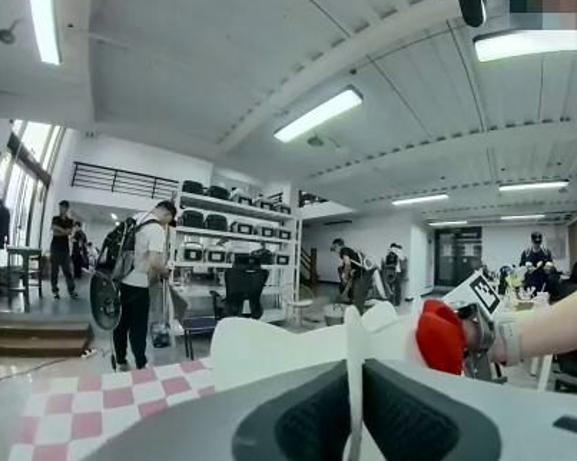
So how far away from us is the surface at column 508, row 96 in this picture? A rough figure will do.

around 1.3 meters

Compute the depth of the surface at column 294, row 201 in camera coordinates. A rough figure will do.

around 4.3 meters

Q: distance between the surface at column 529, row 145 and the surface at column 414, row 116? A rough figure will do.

around 1.8 meters

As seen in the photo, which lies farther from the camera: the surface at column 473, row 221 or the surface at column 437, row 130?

the surface at column 473, row 221

